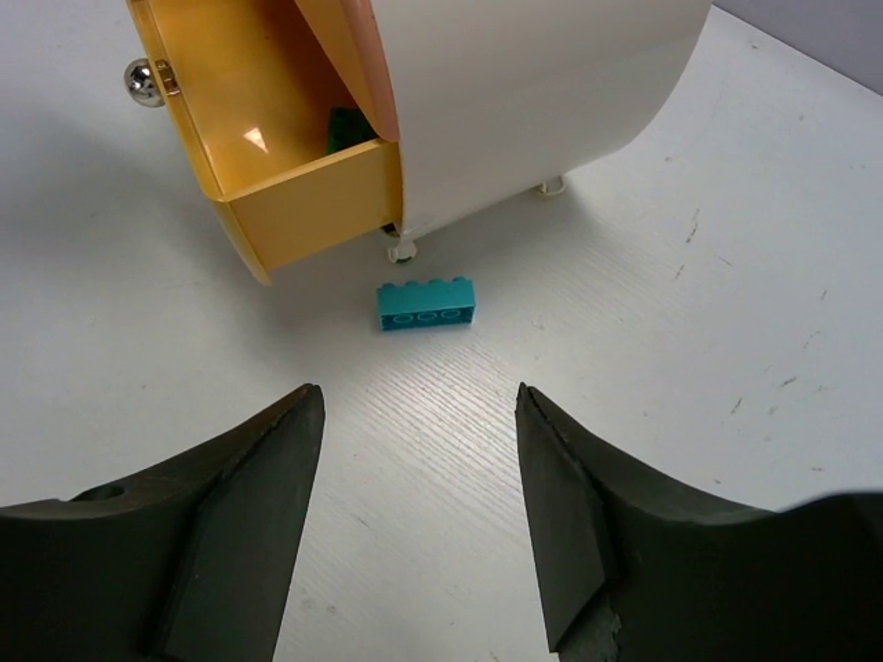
How far do the arm's fingertips sit from the teal lego at (411, 304)?
20.7 centimeters
On which side, left or right, of the fingers is the small shiny knob?
Left
The yellow drawer at (250, 88) is on the left or the right of the end effector?
Left
What's the camera's distance to the yellow drawer at (250, 88)?
31.6 centimeters
